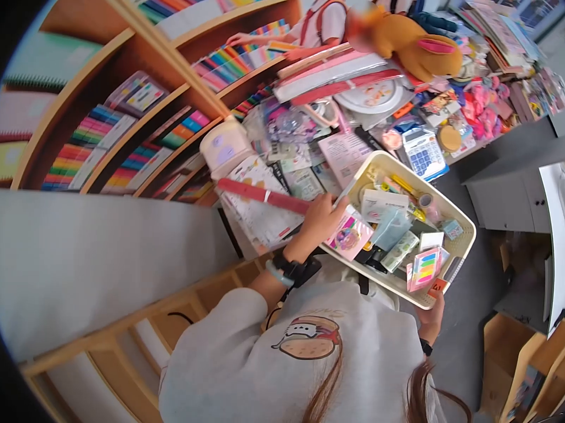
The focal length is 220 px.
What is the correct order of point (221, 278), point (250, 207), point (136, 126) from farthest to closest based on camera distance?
1. point (221, 278)
2. point (250, 207)
3. point (136, 126)

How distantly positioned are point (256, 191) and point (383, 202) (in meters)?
0.319

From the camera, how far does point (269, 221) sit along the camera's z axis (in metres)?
0.574

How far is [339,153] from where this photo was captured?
539 mm

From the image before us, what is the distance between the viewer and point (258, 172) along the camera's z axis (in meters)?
0.584

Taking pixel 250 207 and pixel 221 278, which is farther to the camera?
pixel 221 278

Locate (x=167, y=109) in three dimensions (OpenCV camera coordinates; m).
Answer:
(-0.276, -0.235, 0.418)

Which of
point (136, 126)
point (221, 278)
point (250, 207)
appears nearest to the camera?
point (136, 126)

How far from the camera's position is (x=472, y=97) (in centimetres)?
44.4

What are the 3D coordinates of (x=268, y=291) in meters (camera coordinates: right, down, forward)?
(-0.027, 0.141, 0.369)

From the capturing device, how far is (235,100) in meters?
0.521

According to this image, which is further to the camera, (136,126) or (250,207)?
(250,207)

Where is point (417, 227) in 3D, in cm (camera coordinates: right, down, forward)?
(32.4, 4.0, 45.2)

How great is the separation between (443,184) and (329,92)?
1090 mm

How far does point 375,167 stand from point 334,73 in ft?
0.856

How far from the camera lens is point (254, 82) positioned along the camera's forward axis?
48.5 centimetres

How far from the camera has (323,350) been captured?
0.196m

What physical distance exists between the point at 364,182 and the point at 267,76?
37.3 cm

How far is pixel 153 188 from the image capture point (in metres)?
0.723

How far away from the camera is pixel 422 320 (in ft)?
1.299

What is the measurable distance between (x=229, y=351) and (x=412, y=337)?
0.841 ft

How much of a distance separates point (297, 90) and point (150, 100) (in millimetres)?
338
